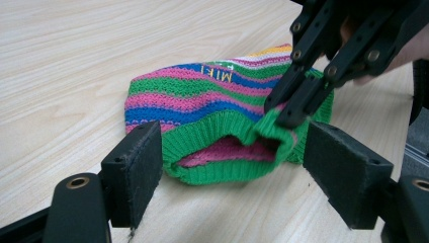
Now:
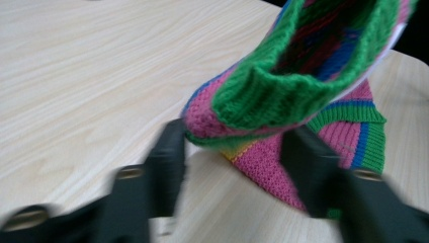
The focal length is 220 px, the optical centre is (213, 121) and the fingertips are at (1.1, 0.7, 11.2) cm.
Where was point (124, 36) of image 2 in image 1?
[133, 12]
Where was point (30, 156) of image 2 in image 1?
[47, 102]
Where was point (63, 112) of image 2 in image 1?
[76, 70]
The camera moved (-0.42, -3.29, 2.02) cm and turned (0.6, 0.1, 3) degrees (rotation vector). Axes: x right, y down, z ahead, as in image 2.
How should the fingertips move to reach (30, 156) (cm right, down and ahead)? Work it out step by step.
Same point in image 1: (47, 102)
Lens distortion: small
With the camera's turn undone = (47, 102) rotated by (-0.6, -0.1, -3) degrees = (46, 113)
Parallax in y = 113 - 156 = -43 px
Pixels from centre = 113 - 121 = -8 px
Depth = (focal length * move down - pixels from centre * move ahead) / parallax = (220 * (-3.29) - (-8) * 2.02) / (-43) = (-723.8 - (-16.16)) / (-43) = -707.64 / (-43) = 16.5 cm
Right of the camera: about -13.9 cm
Down from the camera: about 2.7 cm
From the fingertips = (right, down, depth) - fingertips = (-13.9, 2.7, 16.5) - (1.1, 0.7, 11.2) = (-15.0, 2.0, 5.3) cm
Between the fingers? no
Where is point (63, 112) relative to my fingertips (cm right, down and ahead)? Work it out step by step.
Same point in image 1: (76, 70)
Lens distortion: small
With the camera's turn undone = (76, 70) rotated by (-0.6, -0.1, -3) degrees = (73, 80)
Parallax in y = 80 - 112 = -32 px
Pixels from centre = 80 - 121 = -41 px
Depth = (focal length * move down - pixels from centre * move ahead) / parallax = (220 * (-3.29) - (-41) * 2.02) / (-32) = (-723.8 - (-82.82)) / (-32) = -640.98 / (-32) = 20.0 cm
Right of the camera: about -13.8 cm
Down from the camera: about -0.8 cm
From the fingertips = (right, down, depth) - fingertips = (-13.8, -0.8, 20.0) - (1.1, 0.7, 11.2) = (-14.9, -1.5, 8.8) cm
Between the fingers? no
